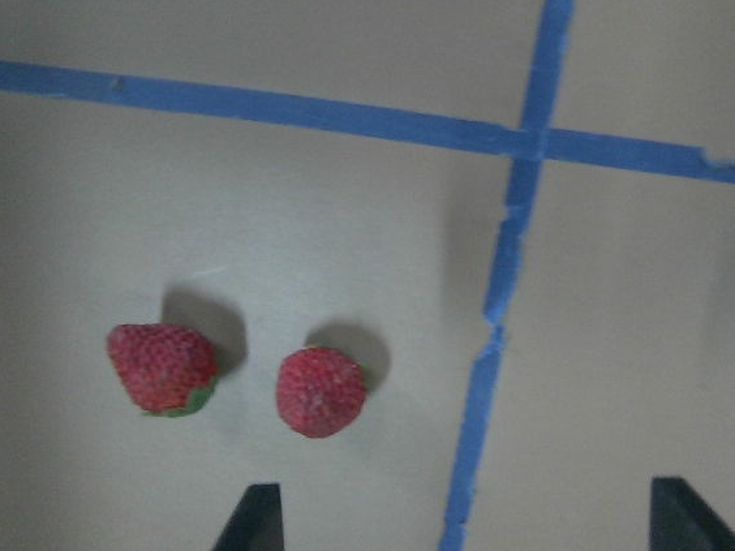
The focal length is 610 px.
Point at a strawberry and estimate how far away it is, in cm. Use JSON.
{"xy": [163, 362], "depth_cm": 20.0}
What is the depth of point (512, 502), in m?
0.232
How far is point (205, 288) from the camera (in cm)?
21.8
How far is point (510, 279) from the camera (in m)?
0.207
